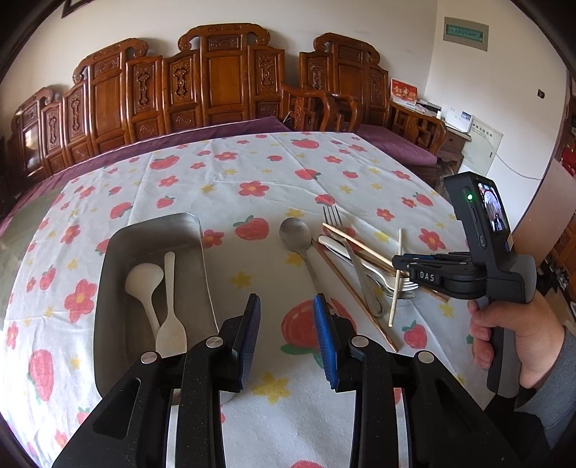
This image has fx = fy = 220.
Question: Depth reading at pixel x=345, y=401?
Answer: 164 mm.

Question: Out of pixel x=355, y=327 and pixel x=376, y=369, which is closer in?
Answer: Pixel x=376, y=369.

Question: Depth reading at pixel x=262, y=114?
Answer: 1133 mm.

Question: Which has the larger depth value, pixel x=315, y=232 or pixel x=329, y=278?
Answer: Pixel x=315, y=232.

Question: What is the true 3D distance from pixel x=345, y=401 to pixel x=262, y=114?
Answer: 1346 mm.

